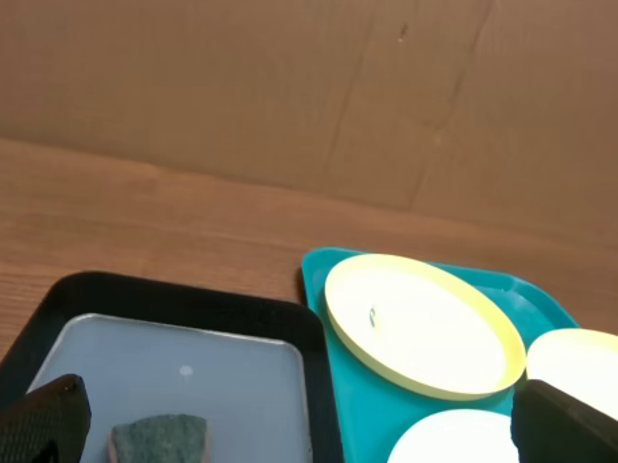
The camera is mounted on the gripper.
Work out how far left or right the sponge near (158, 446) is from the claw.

2.9 inches to the left

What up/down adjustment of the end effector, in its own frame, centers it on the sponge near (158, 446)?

4.8 inches down

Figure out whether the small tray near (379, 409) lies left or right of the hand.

Right

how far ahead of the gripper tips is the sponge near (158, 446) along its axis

3.5 inches

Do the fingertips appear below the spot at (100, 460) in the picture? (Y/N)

N

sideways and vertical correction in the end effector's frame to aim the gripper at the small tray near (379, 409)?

2.2 inches to the right, then 6.8 inches down

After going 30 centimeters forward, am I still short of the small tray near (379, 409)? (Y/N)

N

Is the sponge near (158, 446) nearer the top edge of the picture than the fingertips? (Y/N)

N

